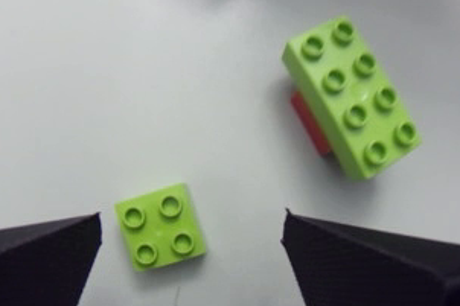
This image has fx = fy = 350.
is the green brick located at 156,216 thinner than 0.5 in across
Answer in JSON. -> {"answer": false}
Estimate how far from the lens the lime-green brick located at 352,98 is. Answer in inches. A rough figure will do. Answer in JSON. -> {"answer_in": 5}
